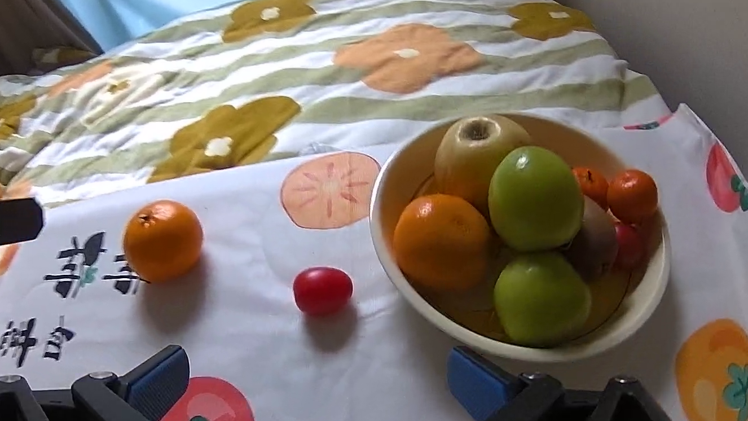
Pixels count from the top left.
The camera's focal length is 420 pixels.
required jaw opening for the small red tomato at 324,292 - 4 centimetres
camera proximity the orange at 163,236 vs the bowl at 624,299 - The bowl
